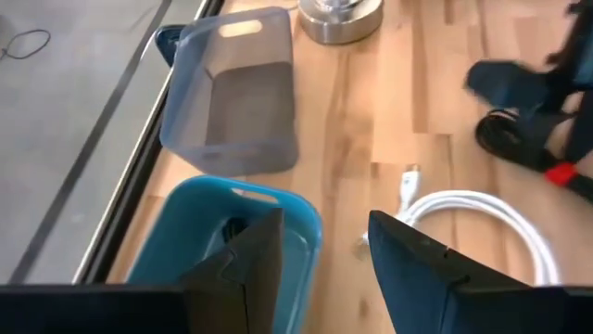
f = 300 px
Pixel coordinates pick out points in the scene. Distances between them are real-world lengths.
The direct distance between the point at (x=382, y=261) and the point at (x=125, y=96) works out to 208.1cm.
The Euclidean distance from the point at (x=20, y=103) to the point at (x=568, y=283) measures 272.7cm.
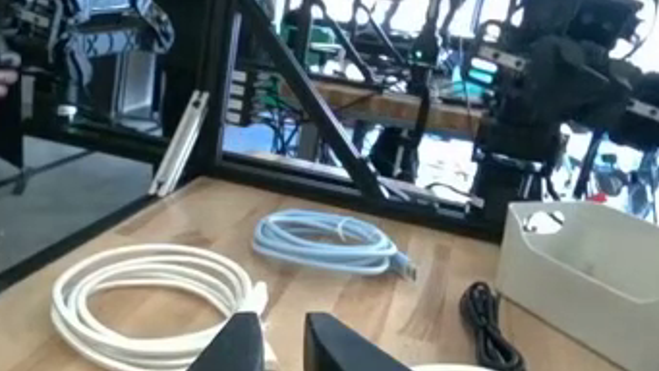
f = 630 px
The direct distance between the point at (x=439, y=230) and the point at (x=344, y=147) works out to 15.1cm.
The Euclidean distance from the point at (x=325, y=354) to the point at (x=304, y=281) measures 47.5cm.
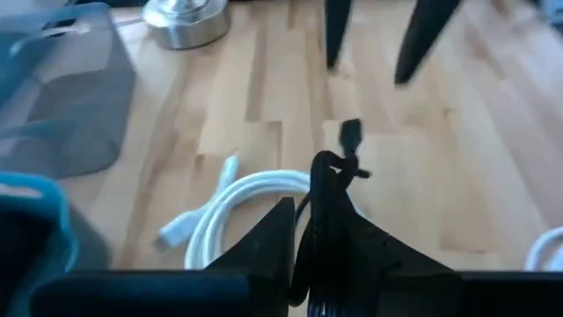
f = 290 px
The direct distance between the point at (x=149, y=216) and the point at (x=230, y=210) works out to 7.6cm.
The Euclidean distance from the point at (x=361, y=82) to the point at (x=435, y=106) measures 8.7cm.
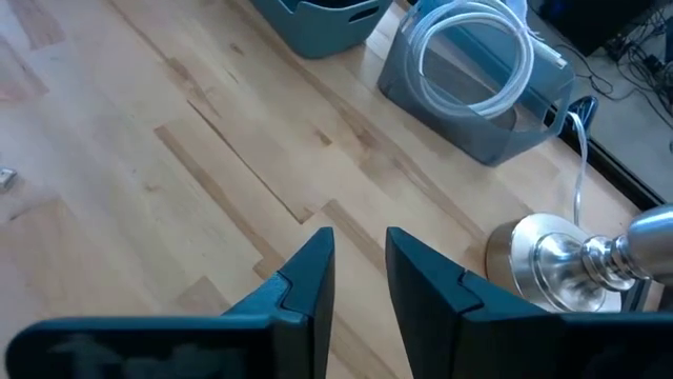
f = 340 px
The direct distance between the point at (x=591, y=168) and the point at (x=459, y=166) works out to 21.6cm.
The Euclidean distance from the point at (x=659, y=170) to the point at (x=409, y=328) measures 275.8cm.
